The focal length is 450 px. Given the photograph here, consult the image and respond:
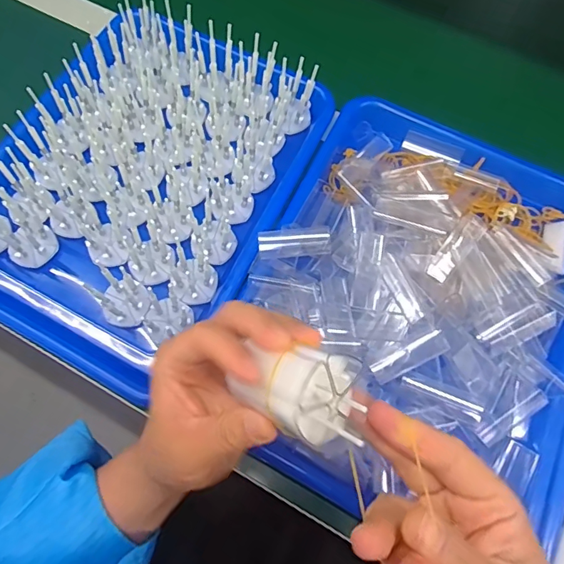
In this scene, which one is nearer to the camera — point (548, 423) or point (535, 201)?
point (548, 423)

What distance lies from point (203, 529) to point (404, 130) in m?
0.403

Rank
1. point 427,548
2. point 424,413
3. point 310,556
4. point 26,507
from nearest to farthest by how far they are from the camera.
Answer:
point 427,548
point 26,507
point 424,413
point 310,556

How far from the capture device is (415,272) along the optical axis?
371mm

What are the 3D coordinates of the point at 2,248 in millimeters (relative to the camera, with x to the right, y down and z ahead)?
(-241, -30, 360)

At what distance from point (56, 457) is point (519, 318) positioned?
349 millimetres

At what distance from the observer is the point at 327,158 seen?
41.7 cm

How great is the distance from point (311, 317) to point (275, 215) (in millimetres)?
92

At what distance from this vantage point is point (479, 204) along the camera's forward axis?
42.7 cm

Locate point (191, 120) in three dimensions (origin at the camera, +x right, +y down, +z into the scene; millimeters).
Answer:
(-86, -152, 402)

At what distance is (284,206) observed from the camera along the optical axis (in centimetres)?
38.8

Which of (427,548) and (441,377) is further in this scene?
(441,377)

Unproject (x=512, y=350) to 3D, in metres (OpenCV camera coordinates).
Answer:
(0.167, 0.047, 0.365)

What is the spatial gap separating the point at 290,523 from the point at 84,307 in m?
0.285

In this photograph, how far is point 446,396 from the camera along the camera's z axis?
363mm

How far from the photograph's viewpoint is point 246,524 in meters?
0.434

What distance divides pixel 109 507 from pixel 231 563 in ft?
0.497

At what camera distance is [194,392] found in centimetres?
25.6

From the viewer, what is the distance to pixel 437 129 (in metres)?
0.435

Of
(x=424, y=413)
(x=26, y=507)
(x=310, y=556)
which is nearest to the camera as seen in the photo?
(x=26, y=507)

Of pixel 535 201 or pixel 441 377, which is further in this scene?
pixel 535 201

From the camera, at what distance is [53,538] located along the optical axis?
0.886 feet

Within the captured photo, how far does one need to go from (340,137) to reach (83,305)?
276 millimetres
